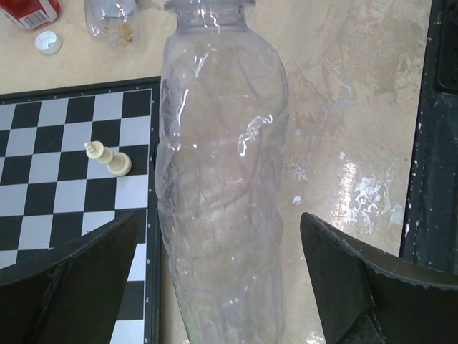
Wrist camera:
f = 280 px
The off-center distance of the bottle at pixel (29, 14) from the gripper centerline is 27.1 cm left.
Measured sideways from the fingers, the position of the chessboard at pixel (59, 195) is 18.3 cm left.
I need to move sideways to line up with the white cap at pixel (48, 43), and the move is 25.1 cm left.
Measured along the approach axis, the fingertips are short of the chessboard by 10.7 cm.
